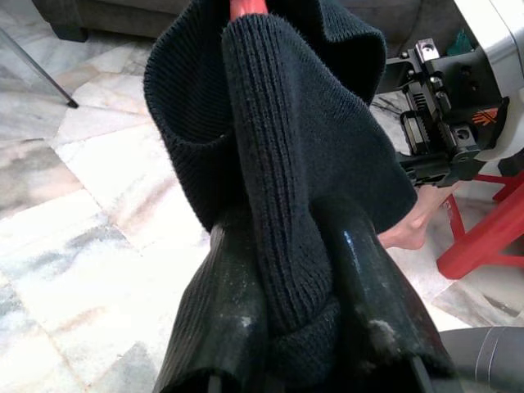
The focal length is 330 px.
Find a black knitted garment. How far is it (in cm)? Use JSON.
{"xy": [259, 98], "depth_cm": 6.1}
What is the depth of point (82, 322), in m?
0.771
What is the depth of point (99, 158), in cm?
107.0
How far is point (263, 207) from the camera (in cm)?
6.1
